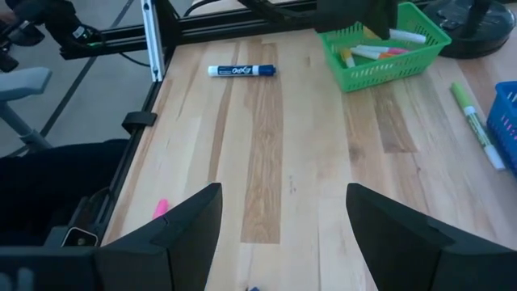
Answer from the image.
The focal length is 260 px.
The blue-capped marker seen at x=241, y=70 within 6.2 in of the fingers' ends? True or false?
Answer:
false
